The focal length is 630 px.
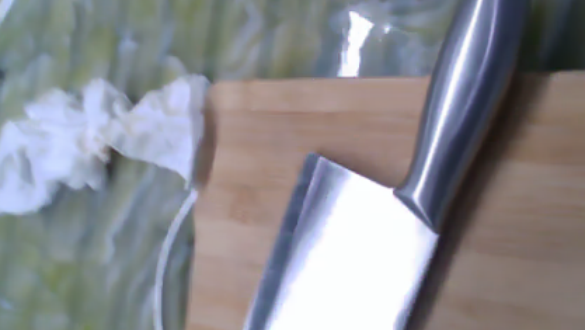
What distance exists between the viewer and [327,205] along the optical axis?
30.6 cm

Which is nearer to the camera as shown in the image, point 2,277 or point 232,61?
point 232,61

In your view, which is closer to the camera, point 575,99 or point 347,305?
point 575,99

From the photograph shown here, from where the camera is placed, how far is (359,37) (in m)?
0.33

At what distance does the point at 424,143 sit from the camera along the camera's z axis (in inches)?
10.47

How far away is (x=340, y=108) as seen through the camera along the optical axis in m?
0.31

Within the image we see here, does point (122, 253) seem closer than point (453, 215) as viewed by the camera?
No

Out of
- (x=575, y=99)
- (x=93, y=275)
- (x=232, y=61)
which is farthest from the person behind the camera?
(x=93, y=275)

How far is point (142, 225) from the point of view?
40.7 cm

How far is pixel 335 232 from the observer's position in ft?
0.99

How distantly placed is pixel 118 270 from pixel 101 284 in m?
0.02

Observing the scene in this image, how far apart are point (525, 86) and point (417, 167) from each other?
0.186ft

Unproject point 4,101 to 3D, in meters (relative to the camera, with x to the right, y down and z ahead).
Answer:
(-0.210, -0.046, 0.493)

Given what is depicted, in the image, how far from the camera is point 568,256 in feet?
0.81

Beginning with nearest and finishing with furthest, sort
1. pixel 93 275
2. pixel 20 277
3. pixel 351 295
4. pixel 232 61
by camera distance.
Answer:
1. pixel 351 295
2. pixel 232 61
3. pixel 93 275
4. pixel 20 277

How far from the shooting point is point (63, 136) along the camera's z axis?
430 mm

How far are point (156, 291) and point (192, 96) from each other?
124 mm

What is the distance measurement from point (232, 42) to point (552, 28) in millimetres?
182

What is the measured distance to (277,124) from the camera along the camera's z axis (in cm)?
33.3

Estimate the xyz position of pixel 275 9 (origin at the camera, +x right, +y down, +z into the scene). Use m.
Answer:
(-0.009, -0.087, 0.362)

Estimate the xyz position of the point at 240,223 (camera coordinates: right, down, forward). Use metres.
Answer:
(-0.028, 0.032, 0.341)

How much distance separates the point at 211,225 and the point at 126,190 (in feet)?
0.30

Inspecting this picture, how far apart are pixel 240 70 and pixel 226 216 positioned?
0.284 feet
